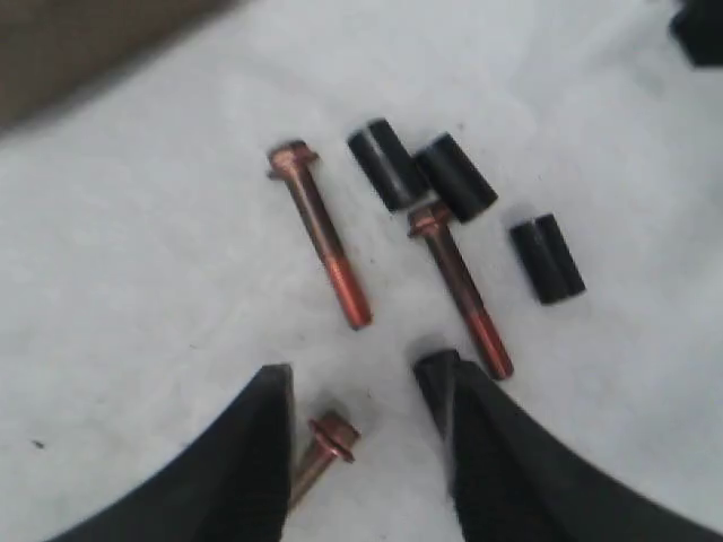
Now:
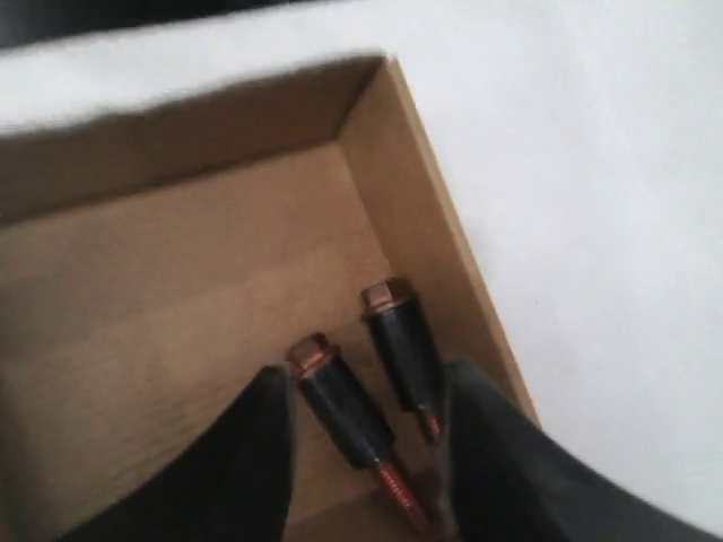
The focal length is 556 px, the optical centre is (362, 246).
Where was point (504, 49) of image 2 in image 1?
out of view
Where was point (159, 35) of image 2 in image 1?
out of view
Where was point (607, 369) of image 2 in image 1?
out of view
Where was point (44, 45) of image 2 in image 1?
out of view
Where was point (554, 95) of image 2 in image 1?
out of view
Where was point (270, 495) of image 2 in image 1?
on the gripper
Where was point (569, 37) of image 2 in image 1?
out of view
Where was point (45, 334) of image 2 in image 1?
out of view
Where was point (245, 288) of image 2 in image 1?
out of view
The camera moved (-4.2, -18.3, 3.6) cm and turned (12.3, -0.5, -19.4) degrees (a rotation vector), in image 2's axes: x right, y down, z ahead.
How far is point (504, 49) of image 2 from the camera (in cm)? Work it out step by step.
Same point in image 1: out of view, so can't triangulate
Depth ≈ 26.9 cm
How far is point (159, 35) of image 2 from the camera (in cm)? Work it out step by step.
Same point in image 1: out of view, so can't triangulate
Depth ≈ 21.7 cm
